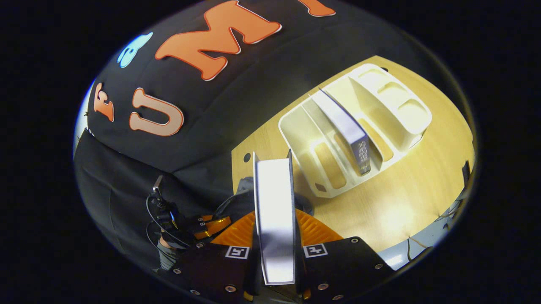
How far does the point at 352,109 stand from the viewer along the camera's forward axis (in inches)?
14.01

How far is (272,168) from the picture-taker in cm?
12.9

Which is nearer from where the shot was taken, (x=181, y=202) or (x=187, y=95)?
(x=187, y=95)

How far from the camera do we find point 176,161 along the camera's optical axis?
2.371 feet

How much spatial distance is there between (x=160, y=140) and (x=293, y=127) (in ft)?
2.182

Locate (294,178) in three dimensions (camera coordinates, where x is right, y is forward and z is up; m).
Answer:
(0.084, 0.473, -0.095)

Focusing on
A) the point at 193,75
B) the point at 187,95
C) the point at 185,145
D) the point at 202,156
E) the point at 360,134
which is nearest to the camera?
the point at 360,134

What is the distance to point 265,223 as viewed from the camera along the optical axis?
0.356 feet

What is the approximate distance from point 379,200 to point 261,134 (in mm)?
598

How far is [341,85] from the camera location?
270 millimetres

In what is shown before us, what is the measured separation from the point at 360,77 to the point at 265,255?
0.419 m

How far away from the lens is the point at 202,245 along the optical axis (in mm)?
62

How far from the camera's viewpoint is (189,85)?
1.177ft

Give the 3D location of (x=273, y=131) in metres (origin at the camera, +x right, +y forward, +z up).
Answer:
(0.008, 0.628, 0.128)

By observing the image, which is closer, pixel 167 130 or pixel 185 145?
pixel 167 130

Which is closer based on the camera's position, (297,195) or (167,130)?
(297,195)

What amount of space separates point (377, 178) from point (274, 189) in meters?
0.331

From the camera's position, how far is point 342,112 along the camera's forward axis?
0.182 m

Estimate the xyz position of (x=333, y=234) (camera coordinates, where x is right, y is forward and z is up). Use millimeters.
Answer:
(47, 79, -69)

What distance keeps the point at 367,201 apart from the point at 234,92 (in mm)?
611

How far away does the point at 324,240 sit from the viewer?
74mm

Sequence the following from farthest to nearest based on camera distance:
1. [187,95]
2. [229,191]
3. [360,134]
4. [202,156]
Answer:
1. [229,191]
2. [202,156]
3. [187,95]
4. [360,134]

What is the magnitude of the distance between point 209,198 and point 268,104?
798 millimetres
